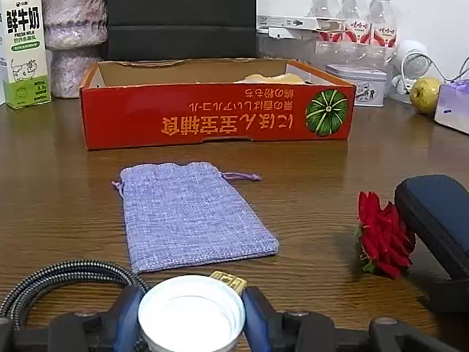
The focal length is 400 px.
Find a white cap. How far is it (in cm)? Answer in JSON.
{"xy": [190, 323], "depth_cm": 12.8}
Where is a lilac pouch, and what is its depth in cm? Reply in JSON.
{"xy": [195, 218], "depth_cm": 29.7}
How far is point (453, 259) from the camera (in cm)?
19.4
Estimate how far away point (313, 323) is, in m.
0.099
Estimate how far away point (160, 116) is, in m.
0.430
